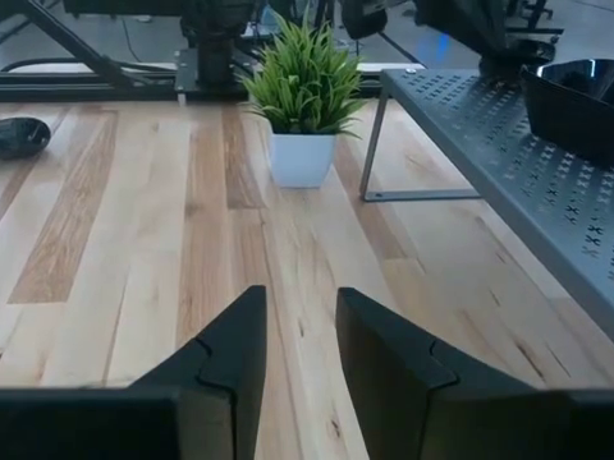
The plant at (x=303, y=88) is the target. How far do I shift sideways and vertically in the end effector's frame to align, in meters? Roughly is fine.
right 0.03, up 0.05
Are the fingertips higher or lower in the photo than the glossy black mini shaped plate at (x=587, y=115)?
lower
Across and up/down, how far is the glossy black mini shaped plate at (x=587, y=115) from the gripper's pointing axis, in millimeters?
right 179, up 36
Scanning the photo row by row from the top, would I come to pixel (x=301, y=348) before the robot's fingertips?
no
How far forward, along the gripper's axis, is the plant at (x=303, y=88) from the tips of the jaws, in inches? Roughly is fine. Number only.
12
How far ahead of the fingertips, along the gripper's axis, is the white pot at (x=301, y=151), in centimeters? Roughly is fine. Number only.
34
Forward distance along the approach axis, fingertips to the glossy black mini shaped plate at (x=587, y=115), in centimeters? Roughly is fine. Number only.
15
